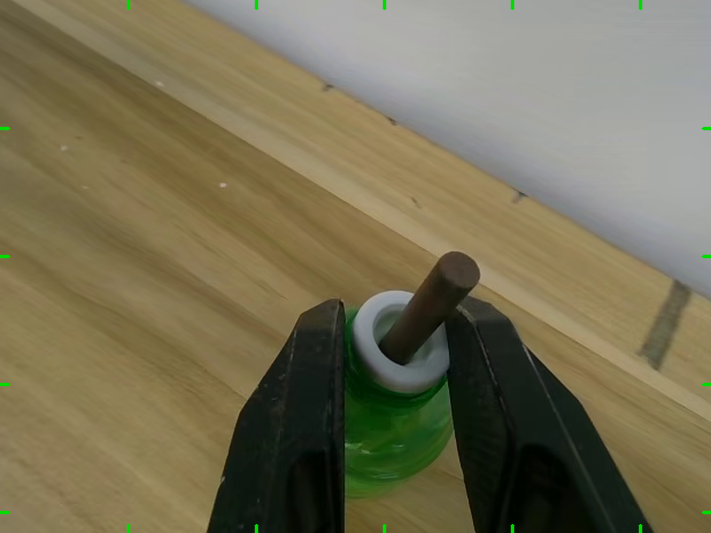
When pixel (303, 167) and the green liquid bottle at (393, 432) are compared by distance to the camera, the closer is the green liquid bottle at (393, 432).
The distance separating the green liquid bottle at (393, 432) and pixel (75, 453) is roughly eighty-two millimetres.
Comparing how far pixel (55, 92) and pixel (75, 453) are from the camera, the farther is pixel (55, 92).
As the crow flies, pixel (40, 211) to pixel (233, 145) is sixty-nine millimetres.
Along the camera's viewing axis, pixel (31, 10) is one hundred eighty-nine millimetres out.
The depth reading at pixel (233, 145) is one hundred seventy-two millimetres.
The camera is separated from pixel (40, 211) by one hundred forty-three millimetres.
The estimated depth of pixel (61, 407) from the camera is one hundred seventeen millimetres.
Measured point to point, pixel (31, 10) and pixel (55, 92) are fifty-two millimetres apart.
